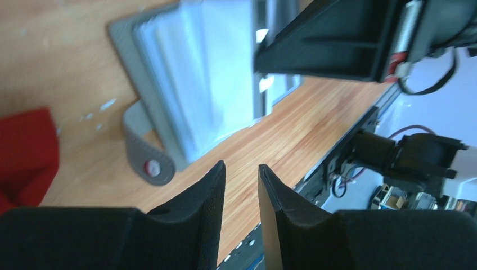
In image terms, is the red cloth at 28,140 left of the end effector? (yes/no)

Yes.

